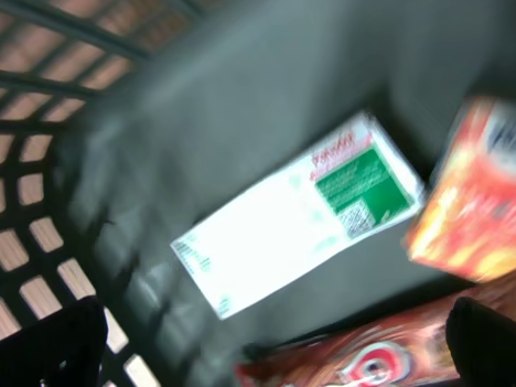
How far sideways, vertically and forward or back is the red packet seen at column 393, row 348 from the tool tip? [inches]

2.3 inches right, 2.9 inches down, 2.0 inches forward

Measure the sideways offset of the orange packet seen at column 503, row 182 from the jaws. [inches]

3.8 inches right

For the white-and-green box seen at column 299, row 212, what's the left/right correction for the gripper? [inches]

0.5 inches right

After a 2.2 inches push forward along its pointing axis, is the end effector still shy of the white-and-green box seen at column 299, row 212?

yes

